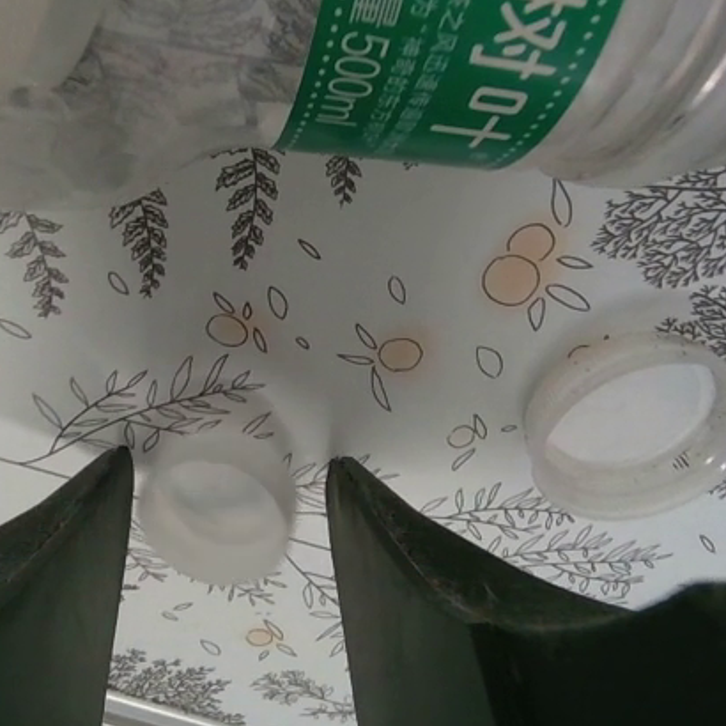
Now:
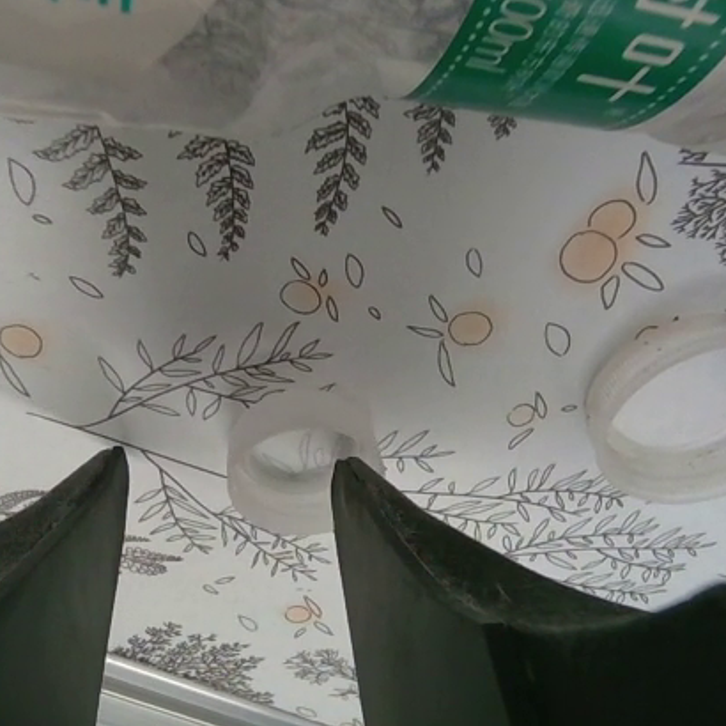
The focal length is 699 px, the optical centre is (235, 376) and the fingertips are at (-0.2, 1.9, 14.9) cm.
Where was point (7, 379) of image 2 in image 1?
out of view
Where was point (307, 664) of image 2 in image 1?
[274, 686]
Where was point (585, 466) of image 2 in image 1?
[531, 484]
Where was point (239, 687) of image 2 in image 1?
[210, 710]
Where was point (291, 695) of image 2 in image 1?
[262, 715]
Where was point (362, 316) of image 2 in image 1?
[290, 346]
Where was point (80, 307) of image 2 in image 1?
[10, 348]
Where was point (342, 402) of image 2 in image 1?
[280, 431]
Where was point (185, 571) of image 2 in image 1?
[142, 598]
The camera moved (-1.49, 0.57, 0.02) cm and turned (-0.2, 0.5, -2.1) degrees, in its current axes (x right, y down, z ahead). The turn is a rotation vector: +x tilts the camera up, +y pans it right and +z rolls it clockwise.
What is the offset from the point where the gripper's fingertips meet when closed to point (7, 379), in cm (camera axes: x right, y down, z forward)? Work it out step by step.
Match in image 1: out of view, so can't triangulate
Depth by eye ≈ 14.5 cm
Right of the camera = (x − centre x) × depth ÷ focal length = (7 − 235) × 14.5 ÷ 699 = -4.7 cm
Down from the camera = (y − centre y) × depth ÷ focal length = (379 − 376) × 14.5 ÷ 699 = 0.1 cm
Offset = (right, down, depth) − fingertips = (-4.7, 0.1, 14.5) − (-0.2, 1.9, 14.9) = (-4.5, -1.8, -0.4) cm
Would the fingertips close on that exact spot? maybe
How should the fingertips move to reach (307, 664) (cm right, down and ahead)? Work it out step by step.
Match in image 1: (274, 686)
Lens distortion: small
Without the rotation = (274, 686) rotated by (0.2, -0.5, 2.1) degrees = (257, 684)
Shift in x = 257 − 307 = -50 px
Pixels from centre = 257 − 235 = 22 px
Depth = (focal length × move right − pixels from centre × move ahead) ÷ shift = (699 × (-1.49) − 22 × 0.02) ÷ (-50) = (-1041.51 − 0.44) ÷ (-50) = -1041.95 ÷ (-50) = 20.8 cm
Right of the camera = (x − centre x) × depth ÷ focal length = (307 − 235) × 20.8 ÷ 699 = 2.1 cm
Down from the camera = (y − centre y) × depth ÷ focal length = (664 − 376) × 20.8 ÷ 699 = 8.6 cm
Offset = (right, down, depth) − fingertips = (2.1, 8.6, 20.8) − (-0.2, 1.9, 14.9) = (2.3, 6.7, 5.9) cm
Would the fingertips close on that exact spot? no
